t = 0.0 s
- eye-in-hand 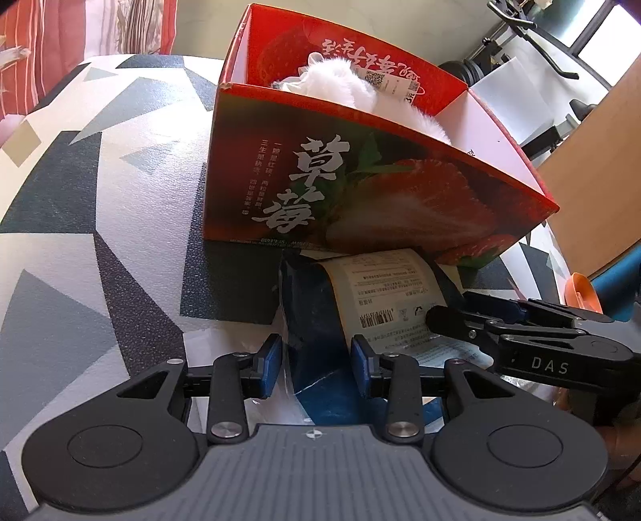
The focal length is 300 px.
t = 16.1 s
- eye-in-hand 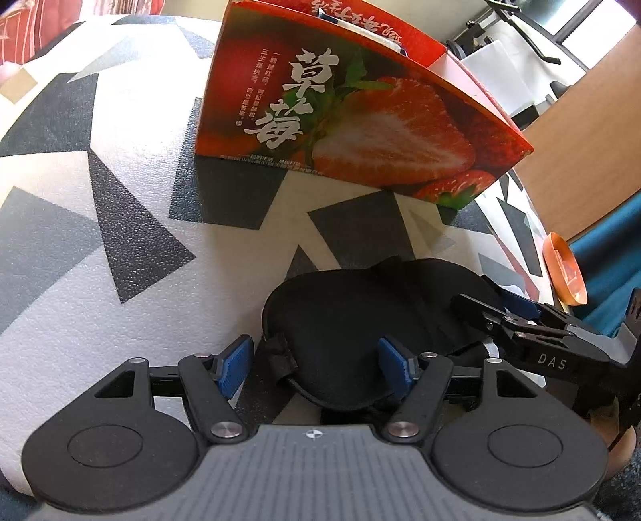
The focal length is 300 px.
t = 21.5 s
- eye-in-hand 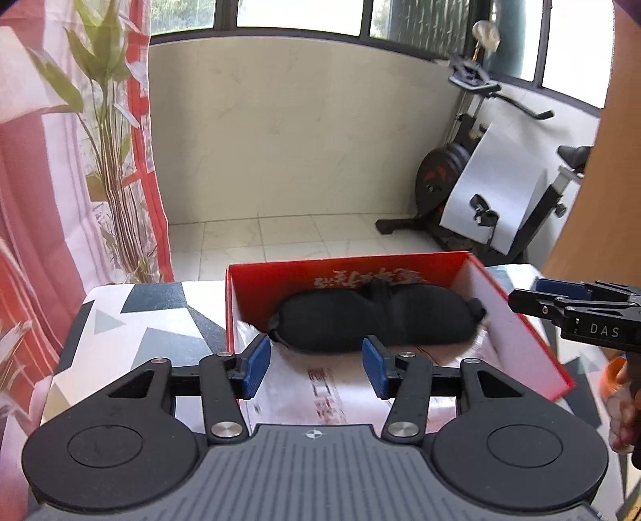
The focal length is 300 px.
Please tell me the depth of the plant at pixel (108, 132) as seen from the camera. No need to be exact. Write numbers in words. Forty-one centimetres
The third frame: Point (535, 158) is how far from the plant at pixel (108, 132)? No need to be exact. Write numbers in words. One hundred fifty-four centimetres
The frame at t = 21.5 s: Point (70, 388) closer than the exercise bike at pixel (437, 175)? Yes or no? Yes
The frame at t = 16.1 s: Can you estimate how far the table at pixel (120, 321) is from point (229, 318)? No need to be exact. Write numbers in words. Seven centimetres
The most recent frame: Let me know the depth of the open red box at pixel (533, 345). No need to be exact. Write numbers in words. Twenty-six centimetres
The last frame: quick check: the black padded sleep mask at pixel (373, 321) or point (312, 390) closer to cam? Point (312, 390)
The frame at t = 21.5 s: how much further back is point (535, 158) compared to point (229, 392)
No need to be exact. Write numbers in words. Ninety-five centimetres
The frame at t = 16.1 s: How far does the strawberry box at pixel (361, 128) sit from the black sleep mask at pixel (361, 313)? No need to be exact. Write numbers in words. Fourteen centimetres
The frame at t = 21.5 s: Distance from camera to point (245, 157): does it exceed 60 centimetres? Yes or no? Yes
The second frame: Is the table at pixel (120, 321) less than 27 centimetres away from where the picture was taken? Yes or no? Yes
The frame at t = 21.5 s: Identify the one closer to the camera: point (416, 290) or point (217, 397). Point (217, 397)
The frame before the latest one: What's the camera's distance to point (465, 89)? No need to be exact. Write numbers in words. Thirty centimetres
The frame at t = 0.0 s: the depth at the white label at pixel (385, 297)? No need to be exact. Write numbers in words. Nineteen centimetres
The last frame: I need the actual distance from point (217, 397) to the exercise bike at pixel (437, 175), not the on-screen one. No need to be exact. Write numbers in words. One hundred sixty centimetres
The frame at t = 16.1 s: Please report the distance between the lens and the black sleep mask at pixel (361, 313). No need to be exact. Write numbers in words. Eighteen centimetres
